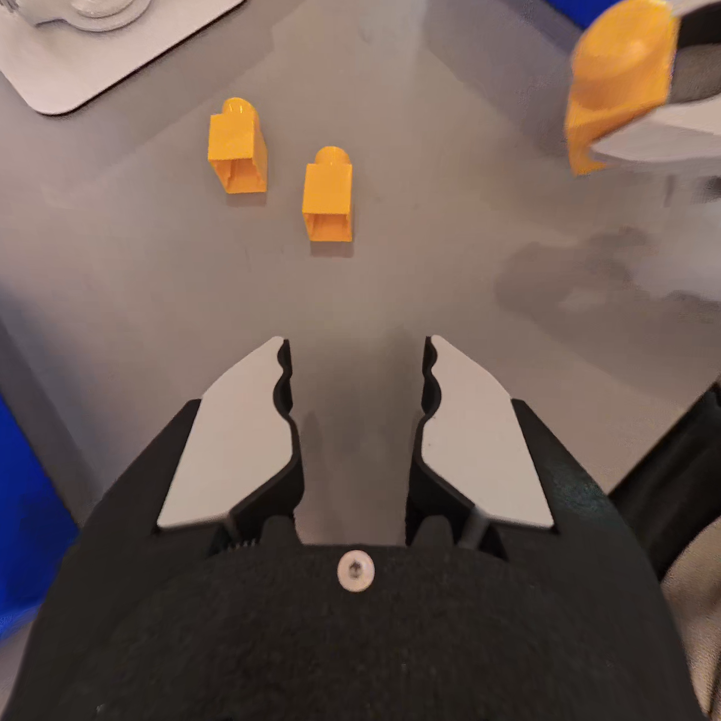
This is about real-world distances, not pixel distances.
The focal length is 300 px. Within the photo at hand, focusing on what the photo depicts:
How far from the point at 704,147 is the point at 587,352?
12.0 cm

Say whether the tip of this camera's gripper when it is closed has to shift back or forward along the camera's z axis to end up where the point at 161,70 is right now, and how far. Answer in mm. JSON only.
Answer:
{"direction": "forward", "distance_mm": 120}

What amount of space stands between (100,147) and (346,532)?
1.155ft

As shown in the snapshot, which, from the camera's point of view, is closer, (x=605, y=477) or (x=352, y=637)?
(x=352, y=637)

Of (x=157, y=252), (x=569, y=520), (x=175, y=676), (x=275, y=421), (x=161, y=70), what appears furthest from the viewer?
(x=161, y=70)

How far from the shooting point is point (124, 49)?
0.263m

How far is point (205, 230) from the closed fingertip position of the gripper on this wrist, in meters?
0.171

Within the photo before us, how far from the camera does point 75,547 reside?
2.18 inches

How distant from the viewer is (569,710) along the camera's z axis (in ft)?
0.120

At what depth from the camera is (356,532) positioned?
0.185 m

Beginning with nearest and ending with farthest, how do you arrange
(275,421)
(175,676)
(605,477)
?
(175,676), (275,421), (605,477)

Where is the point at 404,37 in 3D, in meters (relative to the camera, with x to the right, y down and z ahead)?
(0.038, -0.281, 0.264)

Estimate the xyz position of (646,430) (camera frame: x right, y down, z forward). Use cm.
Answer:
(18.1, 4.4, 19.2)

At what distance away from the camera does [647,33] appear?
10.4 cm

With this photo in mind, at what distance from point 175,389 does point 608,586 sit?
229 mm

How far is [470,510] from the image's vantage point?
0.062 meters

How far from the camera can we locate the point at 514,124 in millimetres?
242

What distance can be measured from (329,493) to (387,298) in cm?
13.5

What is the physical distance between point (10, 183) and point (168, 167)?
127 mm

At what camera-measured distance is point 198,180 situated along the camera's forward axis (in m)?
0.239

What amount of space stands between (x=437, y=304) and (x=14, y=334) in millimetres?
302

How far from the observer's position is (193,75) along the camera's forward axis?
10.28 inches

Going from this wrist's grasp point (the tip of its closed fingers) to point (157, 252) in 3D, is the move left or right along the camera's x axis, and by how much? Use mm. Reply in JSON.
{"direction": "left", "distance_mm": 151}

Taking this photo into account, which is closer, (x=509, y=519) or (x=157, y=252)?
(x=509, y=519)

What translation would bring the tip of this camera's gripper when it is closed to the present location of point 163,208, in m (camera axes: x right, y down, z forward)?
(-0.152, -0.108, 0.091)

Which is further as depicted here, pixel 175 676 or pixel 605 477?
pixel 605 477

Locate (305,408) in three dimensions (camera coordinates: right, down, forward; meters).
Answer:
(-0.037, 0.032, 0.201)
